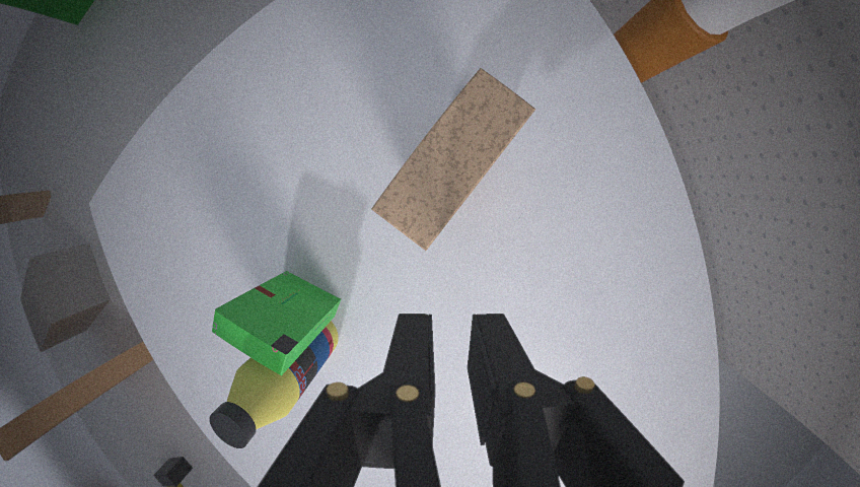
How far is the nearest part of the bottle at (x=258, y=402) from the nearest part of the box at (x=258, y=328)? 0.004 m
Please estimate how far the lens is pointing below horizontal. 80 degrees
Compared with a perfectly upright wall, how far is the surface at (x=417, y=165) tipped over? 90 degrees
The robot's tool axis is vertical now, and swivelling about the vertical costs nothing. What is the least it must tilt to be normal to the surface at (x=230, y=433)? 0 degrees
